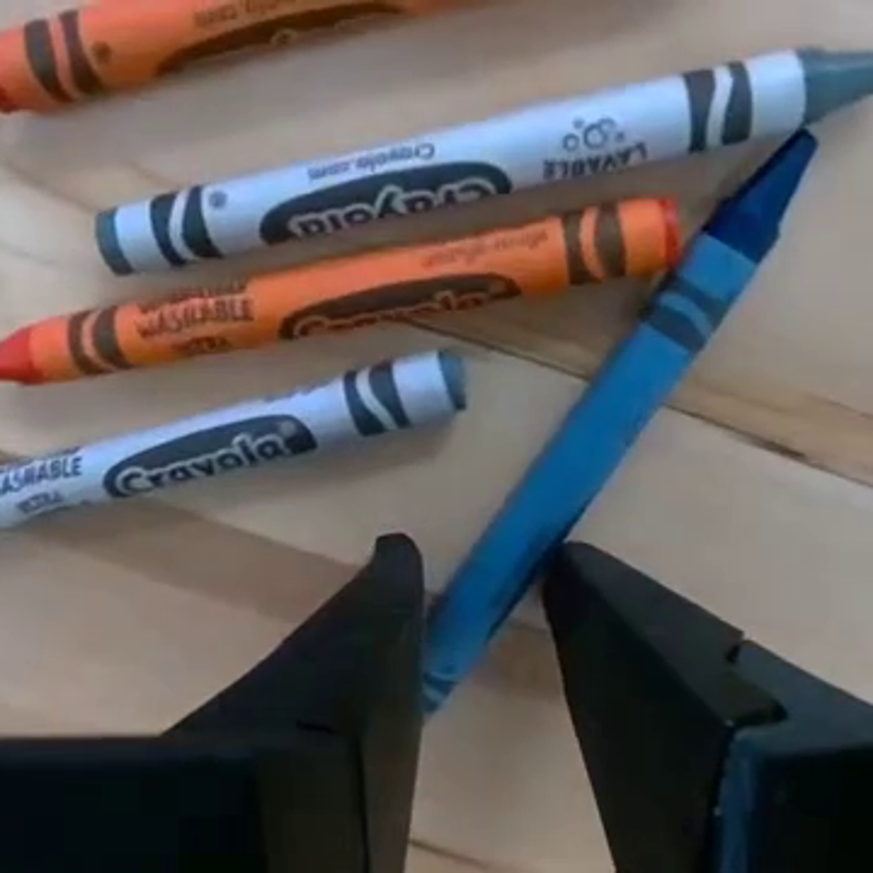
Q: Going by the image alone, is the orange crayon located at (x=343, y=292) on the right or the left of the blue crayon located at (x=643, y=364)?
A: left
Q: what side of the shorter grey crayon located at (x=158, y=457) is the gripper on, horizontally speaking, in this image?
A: right
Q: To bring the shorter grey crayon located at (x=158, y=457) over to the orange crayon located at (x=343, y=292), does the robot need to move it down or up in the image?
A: up
